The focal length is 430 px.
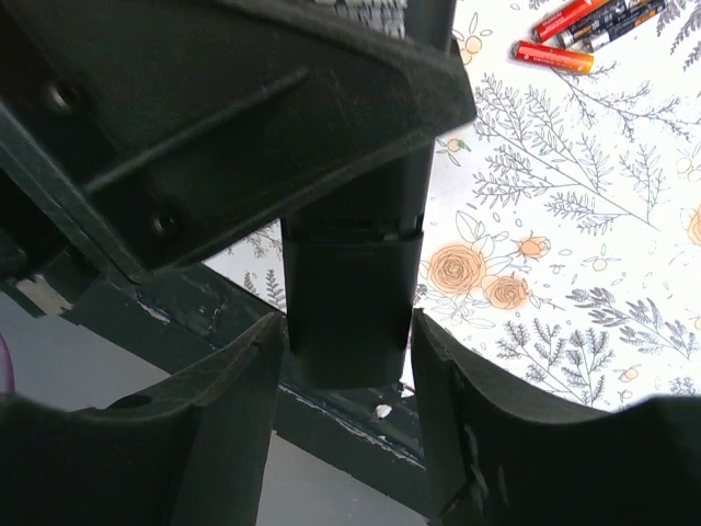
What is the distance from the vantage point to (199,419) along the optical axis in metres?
0.066

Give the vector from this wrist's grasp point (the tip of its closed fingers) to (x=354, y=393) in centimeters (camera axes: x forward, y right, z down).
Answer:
(22.7, 0.4, 9.1)

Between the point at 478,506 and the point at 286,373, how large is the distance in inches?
12.49

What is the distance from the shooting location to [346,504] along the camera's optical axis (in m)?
0.433

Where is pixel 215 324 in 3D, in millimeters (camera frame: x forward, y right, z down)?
(365, -115, 48)

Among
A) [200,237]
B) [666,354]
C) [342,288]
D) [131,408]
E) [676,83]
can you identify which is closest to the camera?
[131,408]

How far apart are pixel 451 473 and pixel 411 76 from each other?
81 millimetres

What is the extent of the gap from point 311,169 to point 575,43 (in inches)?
8.85

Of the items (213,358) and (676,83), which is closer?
(213,358)

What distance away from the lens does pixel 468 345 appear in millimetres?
337

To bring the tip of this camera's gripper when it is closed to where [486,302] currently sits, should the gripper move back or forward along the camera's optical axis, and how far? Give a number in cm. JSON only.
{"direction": "forward", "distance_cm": 17.0}

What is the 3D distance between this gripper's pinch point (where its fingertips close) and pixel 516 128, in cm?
19.0

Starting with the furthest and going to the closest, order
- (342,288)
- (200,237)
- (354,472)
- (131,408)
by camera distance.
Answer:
(354,472) → (342,288) → (200,237) → (131,408)

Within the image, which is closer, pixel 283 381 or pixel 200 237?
pixel 200 237

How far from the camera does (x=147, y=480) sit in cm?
5.6

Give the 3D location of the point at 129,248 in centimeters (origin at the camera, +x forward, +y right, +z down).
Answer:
(8.8, -4.6, -0.4)

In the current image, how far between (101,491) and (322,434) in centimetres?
37.4

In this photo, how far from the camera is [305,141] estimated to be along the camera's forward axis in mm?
91

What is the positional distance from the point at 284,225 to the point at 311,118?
0.120 feet

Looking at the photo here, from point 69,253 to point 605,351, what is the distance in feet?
1.146

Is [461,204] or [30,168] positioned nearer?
[30,168]

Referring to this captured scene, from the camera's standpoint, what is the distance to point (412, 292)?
5.21 inches

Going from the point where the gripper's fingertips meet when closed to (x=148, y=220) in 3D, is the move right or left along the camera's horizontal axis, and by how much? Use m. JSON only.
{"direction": "left", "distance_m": 0.042}

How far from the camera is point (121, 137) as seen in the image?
8.7 cm

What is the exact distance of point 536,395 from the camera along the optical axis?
8.0 cm

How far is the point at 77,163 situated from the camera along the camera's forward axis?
8.1 centimetres

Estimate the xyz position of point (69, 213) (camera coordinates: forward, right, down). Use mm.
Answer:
(83, -55, -11)
